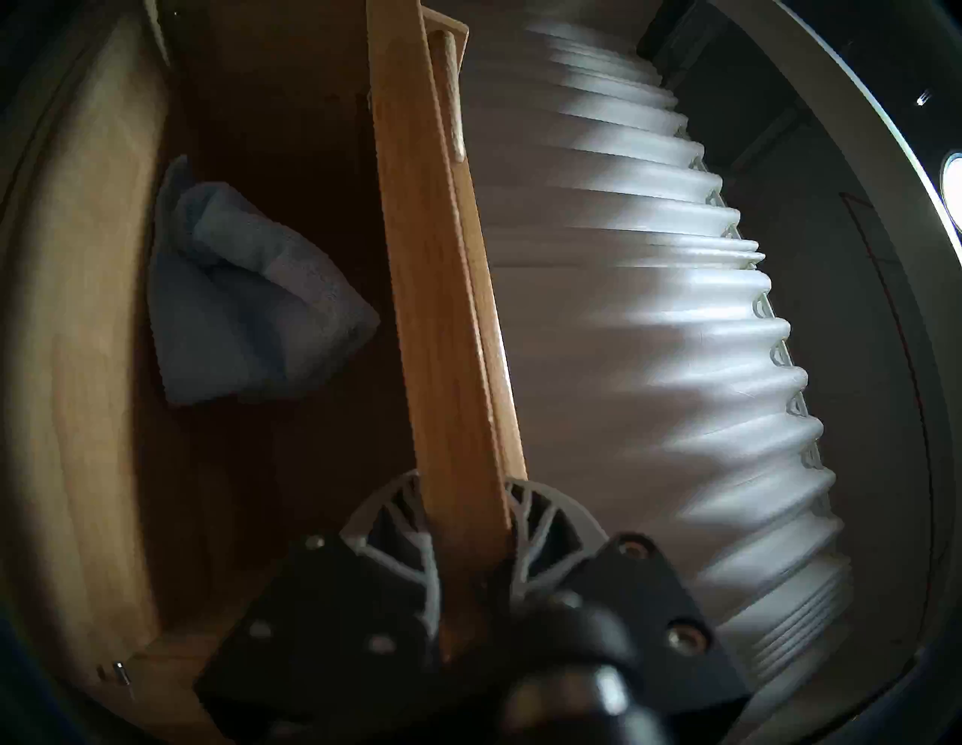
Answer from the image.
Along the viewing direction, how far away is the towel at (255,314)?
23.1 centimetres
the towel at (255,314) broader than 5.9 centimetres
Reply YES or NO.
YES
